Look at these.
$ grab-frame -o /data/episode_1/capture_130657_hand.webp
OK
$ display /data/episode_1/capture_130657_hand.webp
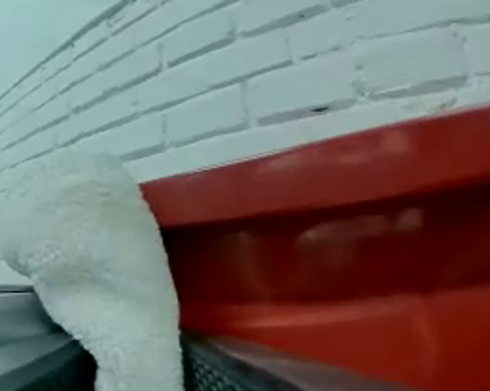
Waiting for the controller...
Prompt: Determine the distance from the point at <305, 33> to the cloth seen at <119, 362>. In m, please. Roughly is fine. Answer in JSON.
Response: {"answer_m": 0.37}

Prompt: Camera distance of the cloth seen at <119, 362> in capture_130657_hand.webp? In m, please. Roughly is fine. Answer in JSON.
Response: {"answer_m": 0.07}

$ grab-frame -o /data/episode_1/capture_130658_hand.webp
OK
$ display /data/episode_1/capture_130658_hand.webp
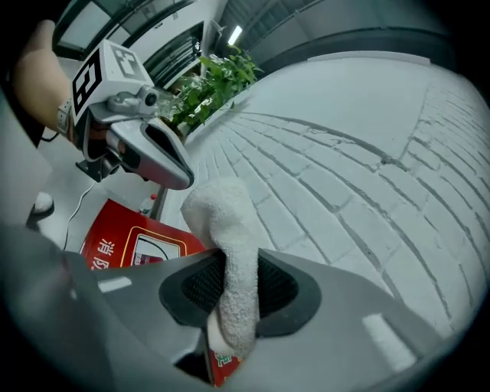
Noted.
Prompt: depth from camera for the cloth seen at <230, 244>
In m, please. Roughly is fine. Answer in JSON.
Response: {"answer_m": 0.08}

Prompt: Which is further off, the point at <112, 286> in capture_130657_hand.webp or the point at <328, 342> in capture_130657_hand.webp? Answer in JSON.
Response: {"answer": "point at <328, 342> in capture_130657_hand.webp"}

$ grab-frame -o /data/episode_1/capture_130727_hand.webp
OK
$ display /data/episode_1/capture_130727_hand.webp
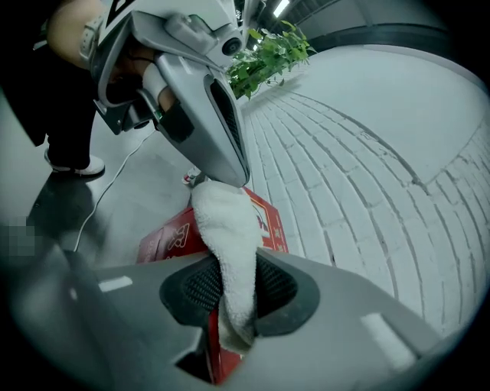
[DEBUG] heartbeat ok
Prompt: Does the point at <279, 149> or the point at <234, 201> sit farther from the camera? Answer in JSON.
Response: {"answer": "point at <279, 149>"}

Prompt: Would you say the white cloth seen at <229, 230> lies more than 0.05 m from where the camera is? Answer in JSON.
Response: {"answer": true}

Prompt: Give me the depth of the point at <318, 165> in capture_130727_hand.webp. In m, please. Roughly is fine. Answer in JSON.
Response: {"answer_m": 0.35}

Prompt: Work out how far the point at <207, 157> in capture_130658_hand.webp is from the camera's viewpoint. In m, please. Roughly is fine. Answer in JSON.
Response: {"answer_m": 0.71}

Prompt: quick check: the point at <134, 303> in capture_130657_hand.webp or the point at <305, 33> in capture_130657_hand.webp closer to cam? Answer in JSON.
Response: {"answer": "point at <134, 303> in capture_130657_hand.webp"}

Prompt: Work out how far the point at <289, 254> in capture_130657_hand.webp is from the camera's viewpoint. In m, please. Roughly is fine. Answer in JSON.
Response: {"answer_m": 0.09}

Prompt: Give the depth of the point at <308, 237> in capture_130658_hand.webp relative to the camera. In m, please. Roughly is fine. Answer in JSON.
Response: {"answer_m": 0.18}

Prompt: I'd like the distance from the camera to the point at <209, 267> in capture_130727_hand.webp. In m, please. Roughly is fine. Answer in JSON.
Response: {"answer_m": 0.07}

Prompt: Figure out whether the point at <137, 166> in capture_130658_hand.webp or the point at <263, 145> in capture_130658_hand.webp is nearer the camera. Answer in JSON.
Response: {"answer": "point at <137, 166> in capture_130658_hand.webp"}

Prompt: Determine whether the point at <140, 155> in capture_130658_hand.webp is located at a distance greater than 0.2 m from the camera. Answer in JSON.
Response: {"answer": false}

